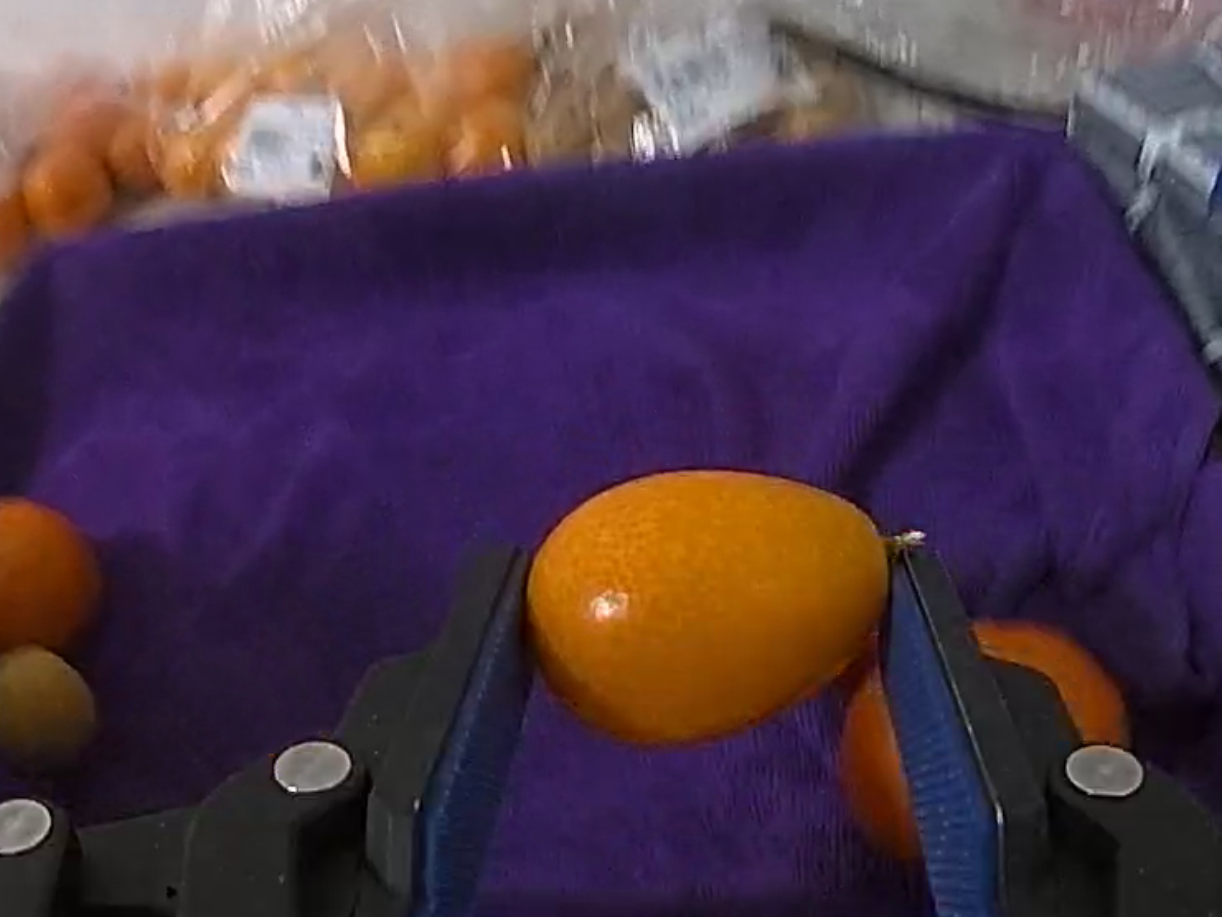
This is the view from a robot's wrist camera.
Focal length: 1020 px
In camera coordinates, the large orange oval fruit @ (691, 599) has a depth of 103 mm.
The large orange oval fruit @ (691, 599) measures 40 mm across.
